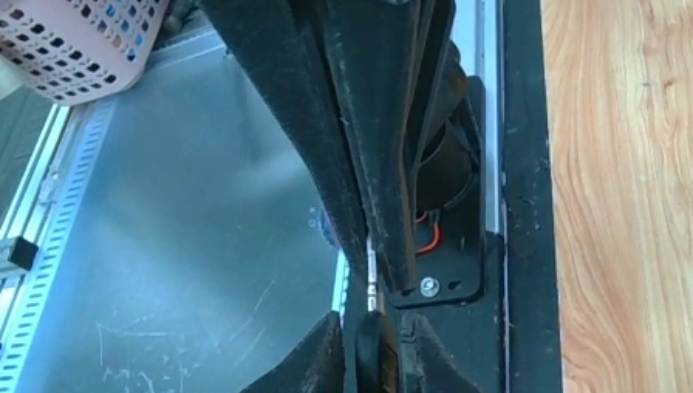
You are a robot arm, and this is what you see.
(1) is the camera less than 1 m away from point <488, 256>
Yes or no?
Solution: Yes
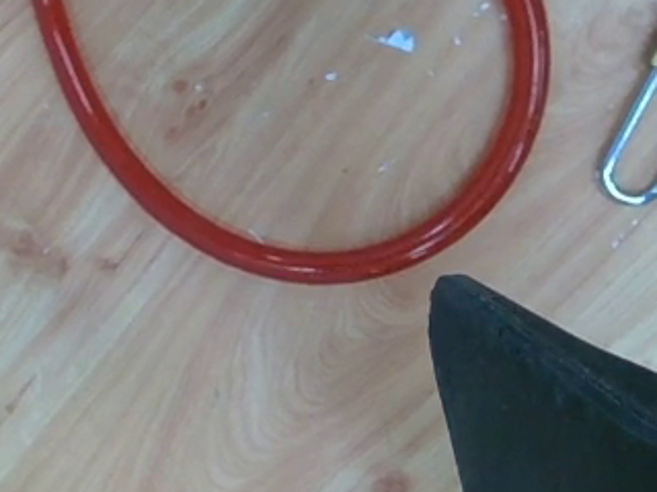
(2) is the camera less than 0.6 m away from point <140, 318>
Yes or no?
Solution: Yes
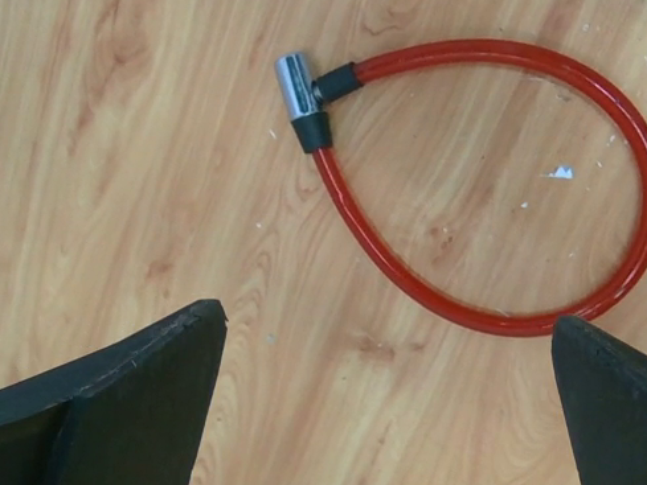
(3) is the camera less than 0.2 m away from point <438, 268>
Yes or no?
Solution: No
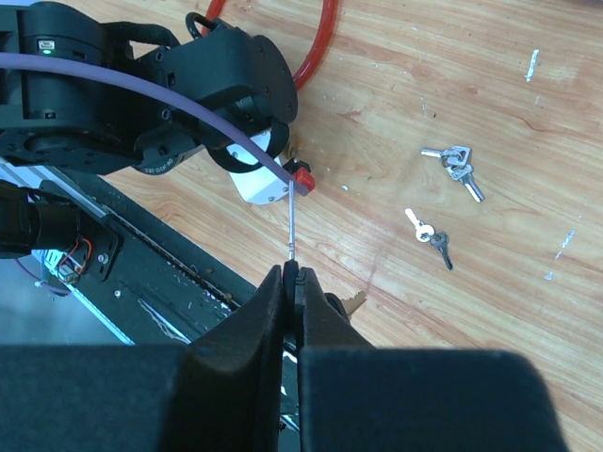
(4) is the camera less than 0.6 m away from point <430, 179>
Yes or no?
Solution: Yes
